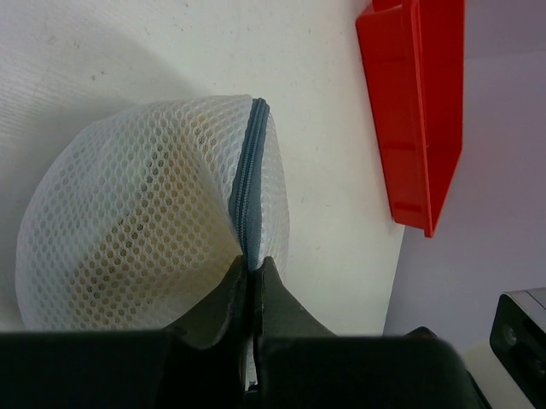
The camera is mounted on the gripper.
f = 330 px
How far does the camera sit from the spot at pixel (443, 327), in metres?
approximately 0.728 metres

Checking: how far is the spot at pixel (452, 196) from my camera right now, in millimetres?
approximately 766 millimetres

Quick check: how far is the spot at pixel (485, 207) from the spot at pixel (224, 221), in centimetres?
approximately 75.3 centimetres

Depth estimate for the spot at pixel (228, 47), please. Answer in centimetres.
approximately 26.8 centimetres

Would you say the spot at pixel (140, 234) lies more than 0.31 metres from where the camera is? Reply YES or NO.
NO

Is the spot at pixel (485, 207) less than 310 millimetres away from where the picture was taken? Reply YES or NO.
NO

